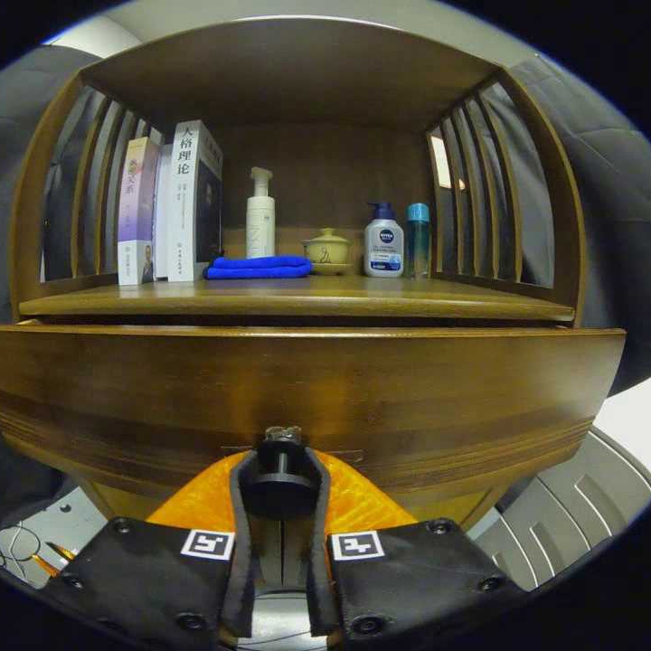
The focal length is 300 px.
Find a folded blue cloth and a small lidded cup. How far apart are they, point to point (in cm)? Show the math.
Folded blue cloth: pixel (259, 264), depth: about 37.2 cm
Small lidded cup: pixel (326, 251), depth: about 42.5 cm
Difference in the image plane: about 10.4 cm
Depth difference = 42.5 - 37.2 = 5.3 cm
Distance = sqrt(difference in the image plane^2 + depth difference^2) = sqrt(10.4^2 + 5.3^2) = 11.7 cm
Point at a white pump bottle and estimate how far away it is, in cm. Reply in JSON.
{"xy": [260, 217], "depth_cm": 40.5}
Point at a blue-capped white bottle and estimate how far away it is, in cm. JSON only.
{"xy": [383, 242], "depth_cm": 41.9}
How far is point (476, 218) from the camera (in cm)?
33.9
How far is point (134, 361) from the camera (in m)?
0.138
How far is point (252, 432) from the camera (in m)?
0.148
